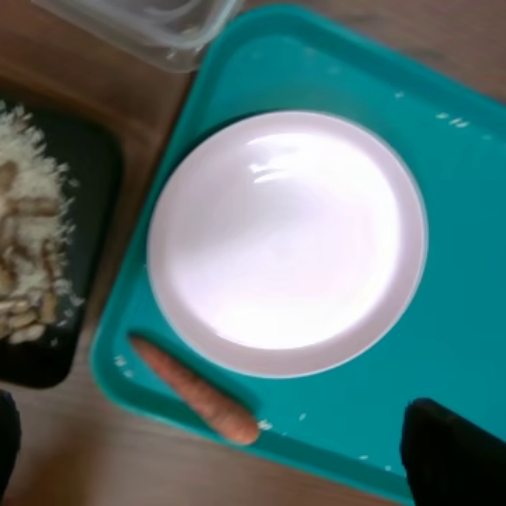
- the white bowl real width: 18.9 centimeters
